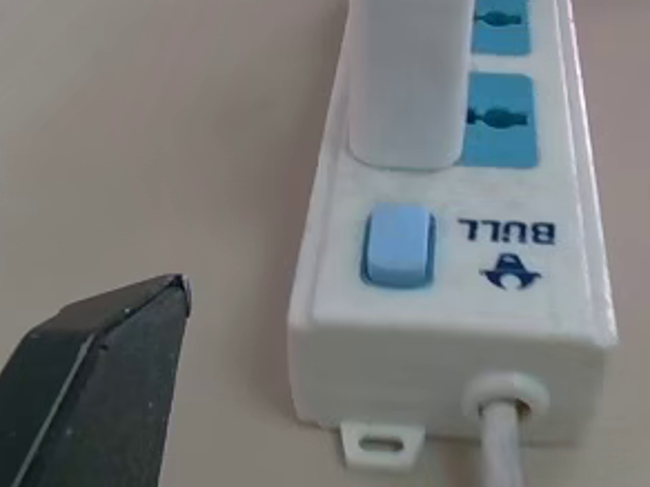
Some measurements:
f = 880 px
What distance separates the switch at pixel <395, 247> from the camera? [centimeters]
About 15.9 cm.

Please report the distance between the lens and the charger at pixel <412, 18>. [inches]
About 6.1 in.

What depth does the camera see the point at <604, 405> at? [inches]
About 7.1 in.

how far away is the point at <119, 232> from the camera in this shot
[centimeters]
About 21.8 cm.

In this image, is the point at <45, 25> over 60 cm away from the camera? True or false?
False.

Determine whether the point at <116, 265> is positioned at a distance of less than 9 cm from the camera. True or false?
False.

